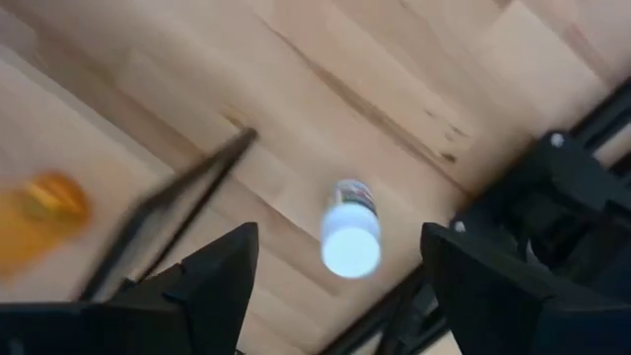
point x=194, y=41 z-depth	284 mm
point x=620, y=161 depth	280 mm
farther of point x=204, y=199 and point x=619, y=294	point x=204, y=199
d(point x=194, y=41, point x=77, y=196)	175 mm
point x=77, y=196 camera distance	173 mm
